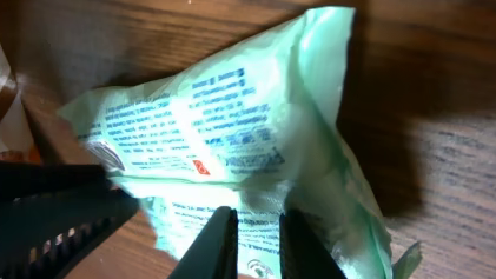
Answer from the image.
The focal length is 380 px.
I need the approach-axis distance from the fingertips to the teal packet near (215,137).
0.9 centimeters.
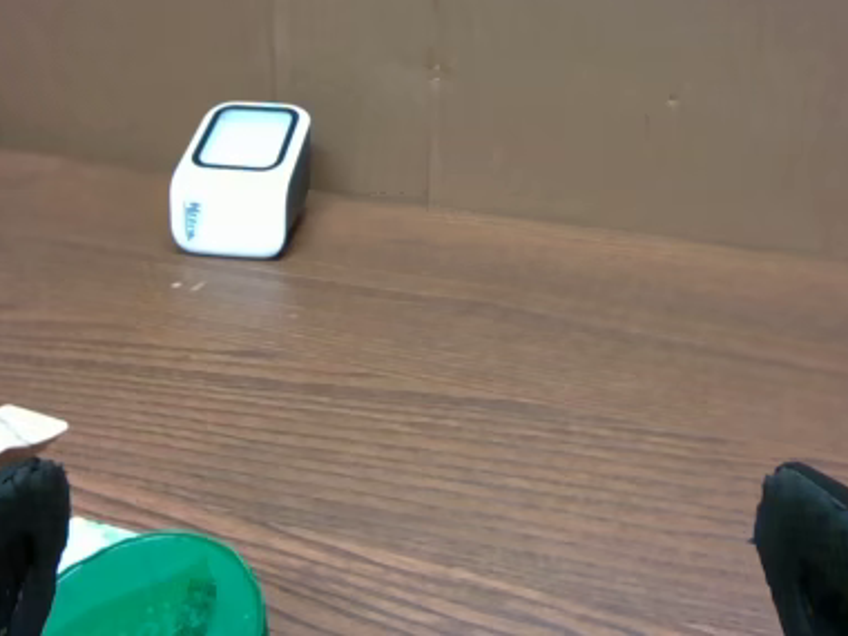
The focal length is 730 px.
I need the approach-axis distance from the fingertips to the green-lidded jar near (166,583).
6.8 centimeters.
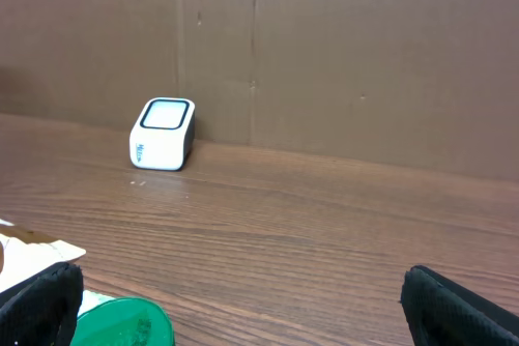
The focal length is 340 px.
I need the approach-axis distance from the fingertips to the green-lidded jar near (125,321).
6.8 centimeters.
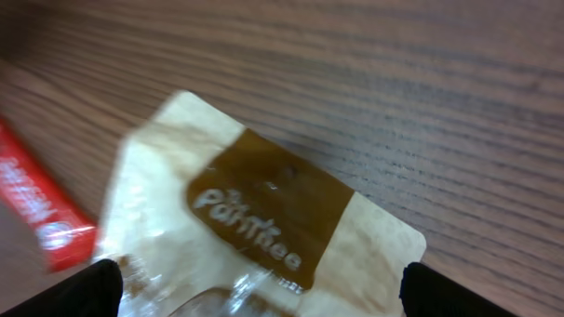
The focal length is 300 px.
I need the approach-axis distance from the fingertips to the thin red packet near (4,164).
9.0 centimeters.
